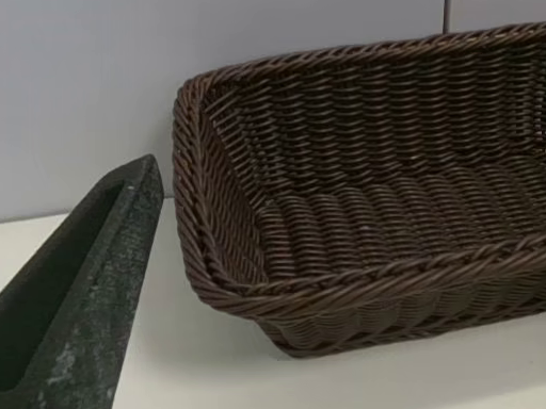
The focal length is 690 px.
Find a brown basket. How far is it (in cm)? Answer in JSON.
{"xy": [427, 179], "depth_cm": 49.8}
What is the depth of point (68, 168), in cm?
48.0
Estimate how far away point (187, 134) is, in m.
0.396
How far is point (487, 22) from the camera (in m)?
0.464
